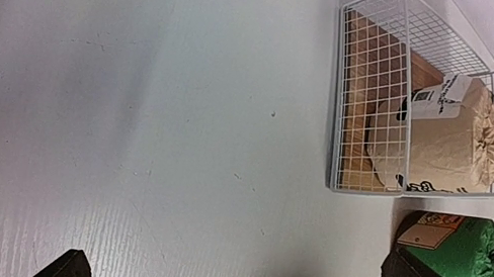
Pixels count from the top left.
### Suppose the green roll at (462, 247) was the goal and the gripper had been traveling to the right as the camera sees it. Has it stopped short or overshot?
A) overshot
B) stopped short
B

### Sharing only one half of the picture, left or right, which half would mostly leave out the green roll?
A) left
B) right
A

